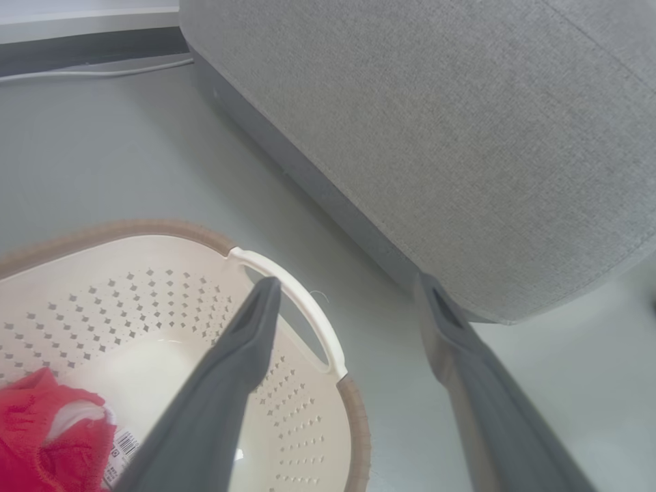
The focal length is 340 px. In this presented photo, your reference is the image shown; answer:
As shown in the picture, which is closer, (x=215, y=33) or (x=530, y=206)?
(x=530, y=206)

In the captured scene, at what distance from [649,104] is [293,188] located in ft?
1.296

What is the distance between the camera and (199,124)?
50.8 cm

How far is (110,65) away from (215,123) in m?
0.176

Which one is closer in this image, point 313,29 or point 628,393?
point 313,29

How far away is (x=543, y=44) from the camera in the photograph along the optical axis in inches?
8.03

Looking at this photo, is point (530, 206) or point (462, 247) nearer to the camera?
point (530, 206)

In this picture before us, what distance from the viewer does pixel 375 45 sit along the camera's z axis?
0.263 metres

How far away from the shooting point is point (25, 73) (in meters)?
0.449

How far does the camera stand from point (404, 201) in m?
0.303

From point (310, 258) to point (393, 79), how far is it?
0.240 meters

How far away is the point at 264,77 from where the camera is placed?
0.353 metres

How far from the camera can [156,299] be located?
0.265 m

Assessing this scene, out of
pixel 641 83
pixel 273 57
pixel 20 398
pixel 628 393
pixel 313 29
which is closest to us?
pixel 641 83

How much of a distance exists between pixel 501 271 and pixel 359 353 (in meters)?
0.189

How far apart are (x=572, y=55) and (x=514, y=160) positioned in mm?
71

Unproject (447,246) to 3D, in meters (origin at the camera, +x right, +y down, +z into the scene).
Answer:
(0.108, 0.000, 0.292)

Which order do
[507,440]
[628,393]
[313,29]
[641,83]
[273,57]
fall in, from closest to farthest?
[507,440], [641,83], [313,29], [273,57], [628,393]

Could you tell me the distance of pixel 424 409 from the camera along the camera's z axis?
0.369 m

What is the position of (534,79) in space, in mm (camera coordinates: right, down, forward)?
(135, -110, 209)

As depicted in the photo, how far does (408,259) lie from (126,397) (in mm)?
279

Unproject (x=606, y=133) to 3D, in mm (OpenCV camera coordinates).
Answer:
(179, -73, 198)

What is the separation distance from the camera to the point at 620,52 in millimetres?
194
